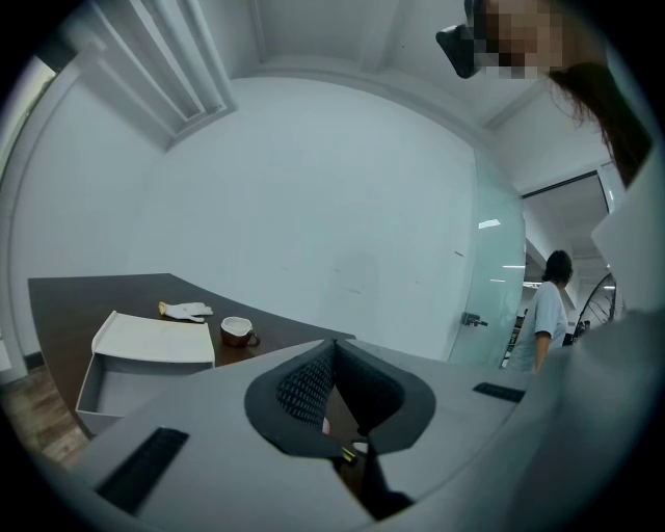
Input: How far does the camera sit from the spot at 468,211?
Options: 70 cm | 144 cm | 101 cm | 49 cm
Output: 101 cm
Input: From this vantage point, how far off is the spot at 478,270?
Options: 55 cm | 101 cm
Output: 101 cm
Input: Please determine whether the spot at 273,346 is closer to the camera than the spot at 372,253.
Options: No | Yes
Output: Yes
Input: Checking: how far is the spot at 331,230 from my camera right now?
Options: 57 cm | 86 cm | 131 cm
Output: 86 cm
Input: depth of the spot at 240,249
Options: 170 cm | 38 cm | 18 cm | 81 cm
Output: 81 cm
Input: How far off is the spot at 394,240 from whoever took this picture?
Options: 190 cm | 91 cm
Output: 91 cm
